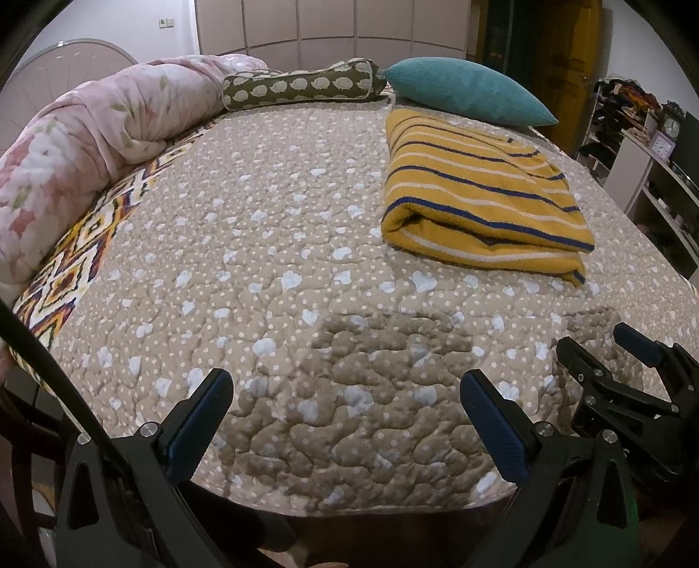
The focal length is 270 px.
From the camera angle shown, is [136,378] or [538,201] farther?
[538,201]

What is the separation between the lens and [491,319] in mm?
166

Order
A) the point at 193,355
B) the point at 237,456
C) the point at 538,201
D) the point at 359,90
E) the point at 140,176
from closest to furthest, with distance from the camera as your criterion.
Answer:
1. the point at 237,456
2. the point at 193,355
3. the point at 538,201
4. the point at 140,176
5. the point at 359,90

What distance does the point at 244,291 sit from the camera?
0.19m

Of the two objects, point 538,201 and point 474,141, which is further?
point 474,141

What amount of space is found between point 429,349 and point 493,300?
6.6 centimetres

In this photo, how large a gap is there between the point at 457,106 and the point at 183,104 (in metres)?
0.63

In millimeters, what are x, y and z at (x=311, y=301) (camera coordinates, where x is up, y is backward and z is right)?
(-6, -180, -25)

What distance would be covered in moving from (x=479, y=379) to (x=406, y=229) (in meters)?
0.13

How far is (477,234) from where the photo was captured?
189 mm

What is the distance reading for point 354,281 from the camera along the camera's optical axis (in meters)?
0.19

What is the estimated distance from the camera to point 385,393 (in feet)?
0.46

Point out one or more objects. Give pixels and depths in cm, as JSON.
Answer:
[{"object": "bed", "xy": [271, 245], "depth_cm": 22.0}, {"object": "mustard-yellow sweater", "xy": [481, 192], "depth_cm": 19.4}]

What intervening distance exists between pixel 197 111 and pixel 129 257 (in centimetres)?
51.8

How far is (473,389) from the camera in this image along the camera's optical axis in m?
0.10

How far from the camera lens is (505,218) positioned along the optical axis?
0.18 m

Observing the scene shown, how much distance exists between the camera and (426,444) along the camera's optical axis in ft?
0.42

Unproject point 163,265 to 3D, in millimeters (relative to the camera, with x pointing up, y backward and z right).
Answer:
(25, -204, -169)
